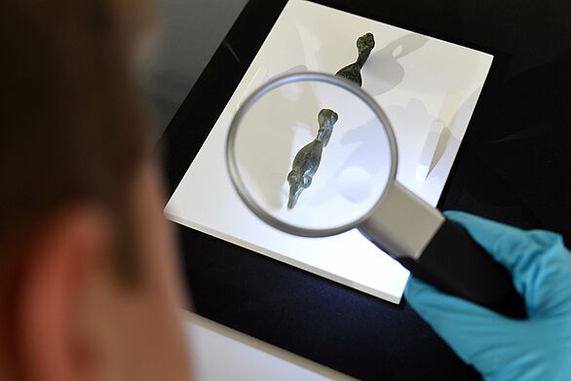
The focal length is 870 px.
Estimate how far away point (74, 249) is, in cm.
25.0
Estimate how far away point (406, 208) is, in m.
0.392
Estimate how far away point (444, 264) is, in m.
0.415
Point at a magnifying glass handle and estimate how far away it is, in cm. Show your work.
Pixel: (440, 251)
Endpoints: (376, 207), (524, 312)
Size in the image = √((524 − 376)² + (312 − 207)²) = 181 px
True size ≈ 8.5 cm
Depth = focal length × true size ÷ size in the image = 870 × 8.5 ÷ 181 = 40.9 cm
